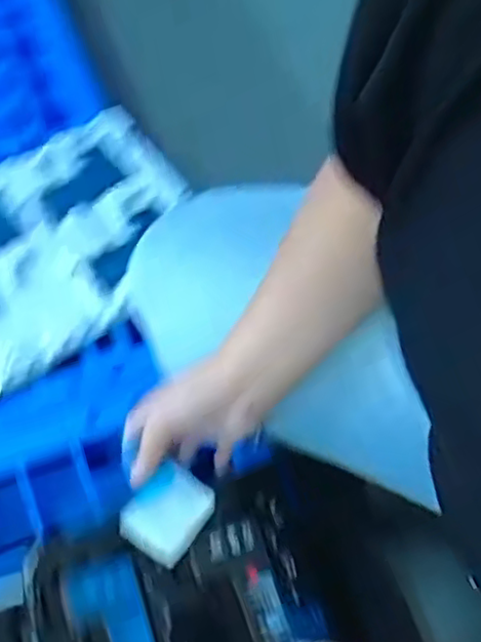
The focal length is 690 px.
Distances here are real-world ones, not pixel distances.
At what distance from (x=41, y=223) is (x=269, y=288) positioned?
0.336 m

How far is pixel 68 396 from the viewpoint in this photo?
2.044 ft

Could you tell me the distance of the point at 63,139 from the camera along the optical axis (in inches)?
29.49

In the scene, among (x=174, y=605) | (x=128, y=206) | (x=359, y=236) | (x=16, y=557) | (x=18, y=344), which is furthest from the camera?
(x=128, y=206)

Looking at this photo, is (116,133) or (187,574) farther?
(116,133)

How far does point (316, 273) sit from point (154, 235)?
18.7cm

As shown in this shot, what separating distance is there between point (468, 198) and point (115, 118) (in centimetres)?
58.9

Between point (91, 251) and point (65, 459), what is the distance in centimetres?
21.3

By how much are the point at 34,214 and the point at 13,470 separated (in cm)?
27.0

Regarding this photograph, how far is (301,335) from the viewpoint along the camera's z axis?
467 millimetres

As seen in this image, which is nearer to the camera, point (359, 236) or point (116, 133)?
point (359, 236)

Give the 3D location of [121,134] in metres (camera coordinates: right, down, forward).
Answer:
(-0.128, -0.198, 0.751)

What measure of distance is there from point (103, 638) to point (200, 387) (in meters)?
0.196

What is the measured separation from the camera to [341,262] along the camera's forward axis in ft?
1.497

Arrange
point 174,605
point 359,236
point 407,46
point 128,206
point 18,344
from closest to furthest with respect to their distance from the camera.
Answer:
point 407,46, point 359,236, point 174,605, point 18,344, point 128,206

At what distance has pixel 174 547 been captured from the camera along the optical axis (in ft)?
1.697

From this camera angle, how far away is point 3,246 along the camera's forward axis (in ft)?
2.253

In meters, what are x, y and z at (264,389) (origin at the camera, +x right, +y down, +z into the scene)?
(0.016, 0.047, 0.472)

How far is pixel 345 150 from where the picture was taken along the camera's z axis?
27.6 cm

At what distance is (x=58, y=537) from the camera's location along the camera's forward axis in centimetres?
56.4

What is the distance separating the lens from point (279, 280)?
0.462 m

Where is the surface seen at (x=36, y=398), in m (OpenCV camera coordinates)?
(-0.186, 0.071, 0.617)
